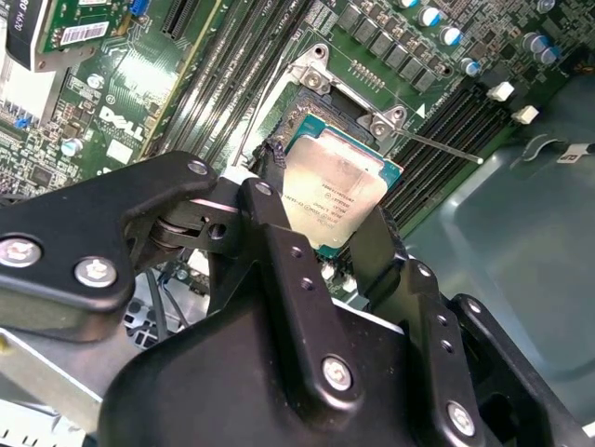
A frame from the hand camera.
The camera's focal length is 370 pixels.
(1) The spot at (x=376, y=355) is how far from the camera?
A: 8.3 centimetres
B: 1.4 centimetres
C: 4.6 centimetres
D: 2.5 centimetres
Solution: A
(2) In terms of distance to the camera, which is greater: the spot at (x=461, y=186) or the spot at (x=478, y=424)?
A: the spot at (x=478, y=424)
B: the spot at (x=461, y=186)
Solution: B
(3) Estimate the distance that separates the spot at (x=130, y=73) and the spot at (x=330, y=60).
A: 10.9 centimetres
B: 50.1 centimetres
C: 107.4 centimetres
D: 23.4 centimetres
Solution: A
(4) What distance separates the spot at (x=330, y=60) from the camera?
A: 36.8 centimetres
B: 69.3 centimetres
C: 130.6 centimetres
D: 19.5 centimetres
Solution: D
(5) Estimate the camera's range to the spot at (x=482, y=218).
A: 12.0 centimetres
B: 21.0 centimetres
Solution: B
